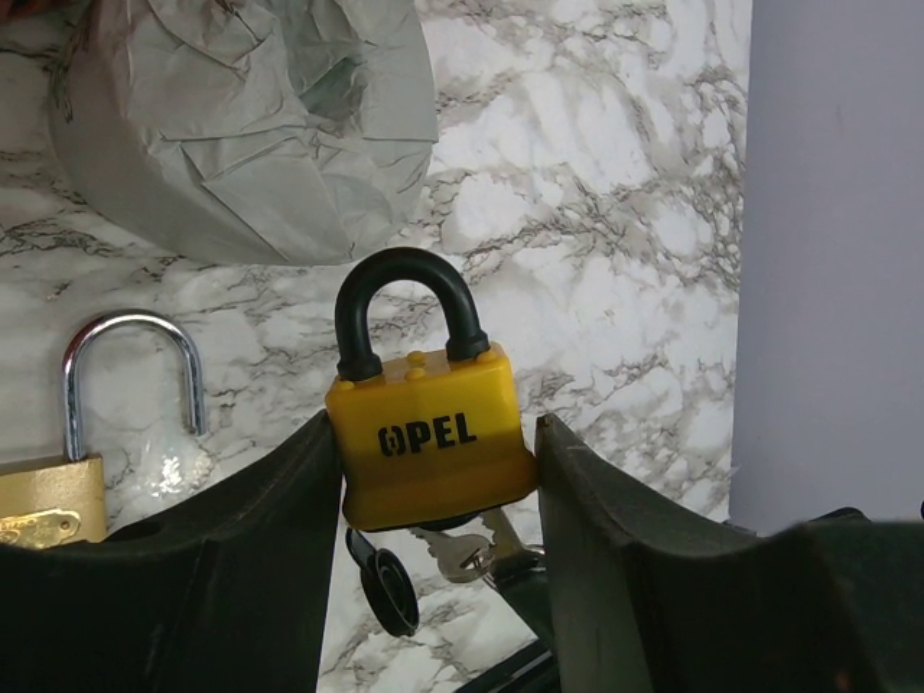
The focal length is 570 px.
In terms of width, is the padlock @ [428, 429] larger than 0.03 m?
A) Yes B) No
A
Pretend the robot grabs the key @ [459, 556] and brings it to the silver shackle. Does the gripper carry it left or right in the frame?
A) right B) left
B
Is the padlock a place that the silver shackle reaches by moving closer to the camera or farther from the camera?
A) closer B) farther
A
